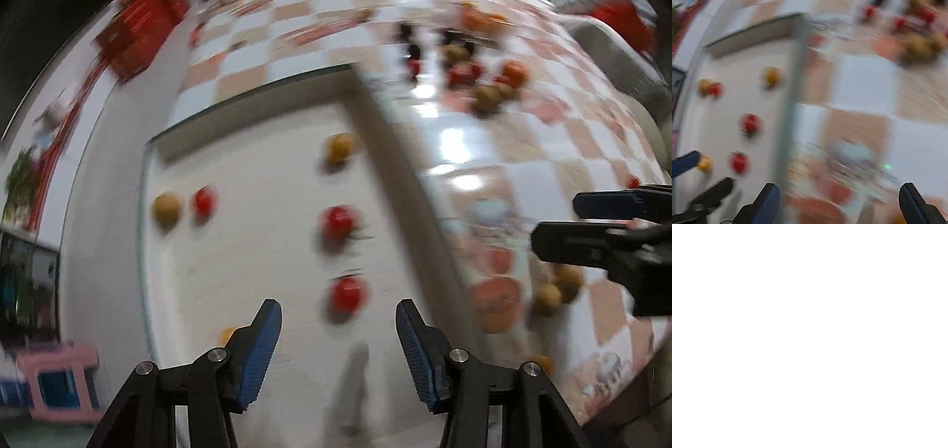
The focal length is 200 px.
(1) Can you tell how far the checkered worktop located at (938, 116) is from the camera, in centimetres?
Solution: Maybe 13.8 cm.
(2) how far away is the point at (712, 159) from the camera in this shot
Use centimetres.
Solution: The camera is 24.1 cm from the point at (712, 159).
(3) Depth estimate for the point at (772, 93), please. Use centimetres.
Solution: The point at (772, 93) sits about 22.2 cm away.
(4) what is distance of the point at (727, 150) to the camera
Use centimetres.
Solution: 22.9 cm from the camera.
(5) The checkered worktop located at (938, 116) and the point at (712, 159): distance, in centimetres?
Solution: 27.2 cm
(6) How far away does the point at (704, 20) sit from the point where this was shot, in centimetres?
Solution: The point at (704, 20) sits about 150.1 cm away.
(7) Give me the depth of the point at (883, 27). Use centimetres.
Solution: The point at (883, 27) sits about 18.9 cm away.
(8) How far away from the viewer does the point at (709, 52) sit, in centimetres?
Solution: Close to 31.3 cm.
